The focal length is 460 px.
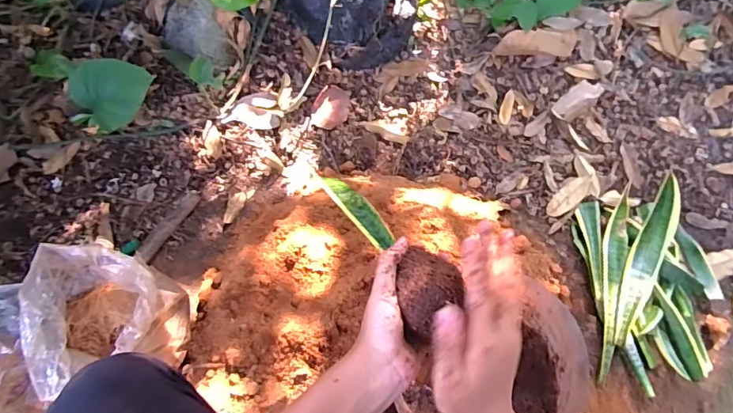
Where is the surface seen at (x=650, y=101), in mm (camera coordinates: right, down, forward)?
(610, -225, 1007)

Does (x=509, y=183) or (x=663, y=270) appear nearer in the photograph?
(x=663, y=270)

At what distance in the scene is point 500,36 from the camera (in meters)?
1.079

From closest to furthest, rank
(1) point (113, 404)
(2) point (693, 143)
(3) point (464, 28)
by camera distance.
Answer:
1. (1) point (113, 404)
2. (2) point (693, 143)
3. (3) point (464, 28)

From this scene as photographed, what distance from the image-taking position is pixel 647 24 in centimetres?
107.1

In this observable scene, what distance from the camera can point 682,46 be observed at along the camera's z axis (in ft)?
3.362

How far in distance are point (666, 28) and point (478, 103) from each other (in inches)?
17.54

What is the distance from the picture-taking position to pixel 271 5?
3.534ft

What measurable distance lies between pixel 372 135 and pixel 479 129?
239 mm

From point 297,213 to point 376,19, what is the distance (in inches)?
19.03

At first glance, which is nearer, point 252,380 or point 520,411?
point 520,411

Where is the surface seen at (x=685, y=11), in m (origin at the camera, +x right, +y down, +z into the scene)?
(0.711, -0.435, 1.047)

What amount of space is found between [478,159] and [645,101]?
378 mm

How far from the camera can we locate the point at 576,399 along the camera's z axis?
1.906 ft

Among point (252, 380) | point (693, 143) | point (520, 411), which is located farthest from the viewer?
point (693, 143)

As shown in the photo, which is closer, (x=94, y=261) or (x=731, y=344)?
(x=94, y=261)

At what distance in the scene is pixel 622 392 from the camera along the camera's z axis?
76.8 cm

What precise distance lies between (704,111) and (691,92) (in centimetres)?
5.1

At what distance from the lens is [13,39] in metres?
1.198

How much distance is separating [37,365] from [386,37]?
2.960ft

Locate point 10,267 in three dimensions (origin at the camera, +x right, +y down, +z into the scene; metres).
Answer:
(-0.690, 0.117, 0.886)

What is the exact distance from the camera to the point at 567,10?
1.097 metres

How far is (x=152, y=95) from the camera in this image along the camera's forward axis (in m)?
1.066
